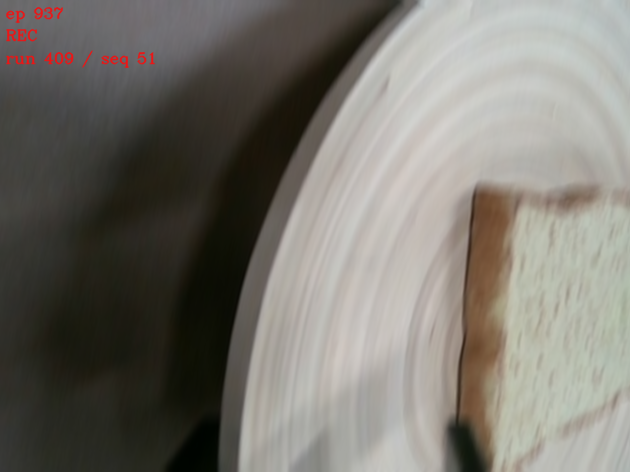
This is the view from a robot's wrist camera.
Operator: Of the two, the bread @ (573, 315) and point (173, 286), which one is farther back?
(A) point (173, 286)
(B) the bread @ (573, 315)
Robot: B
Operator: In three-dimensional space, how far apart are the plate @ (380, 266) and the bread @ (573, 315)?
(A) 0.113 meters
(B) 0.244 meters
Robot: A
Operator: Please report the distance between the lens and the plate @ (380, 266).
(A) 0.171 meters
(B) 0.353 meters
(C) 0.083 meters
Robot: A
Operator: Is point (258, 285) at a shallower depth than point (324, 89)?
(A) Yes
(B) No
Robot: A
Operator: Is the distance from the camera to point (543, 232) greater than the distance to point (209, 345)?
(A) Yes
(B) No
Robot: A
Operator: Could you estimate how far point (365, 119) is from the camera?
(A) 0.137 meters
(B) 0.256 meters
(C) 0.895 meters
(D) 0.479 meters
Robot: A
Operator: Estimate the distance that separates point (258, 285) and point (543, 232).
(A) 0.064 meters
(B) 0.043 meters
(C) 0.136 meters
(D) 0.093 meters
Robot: C
